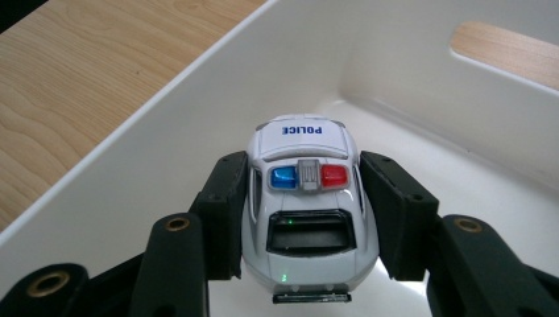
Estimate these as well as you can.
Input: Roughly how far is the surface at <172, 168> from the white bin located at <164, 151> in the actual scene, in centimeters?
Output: Roughly 1.1 centimeters in a straight line.
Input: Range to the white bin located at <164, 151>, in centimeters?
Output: Looks like 11.7 centimeters.
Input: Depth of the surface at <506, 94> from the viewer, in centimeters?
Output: About 14.4 centimeters from the camera.
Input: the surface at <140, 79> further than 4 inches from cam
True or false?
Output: True
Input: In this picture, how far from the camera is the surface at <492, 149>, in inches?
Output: It's about 6.7 inches away.
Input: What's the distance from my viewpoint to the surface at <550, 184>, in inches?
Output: Around 6.4 inches.
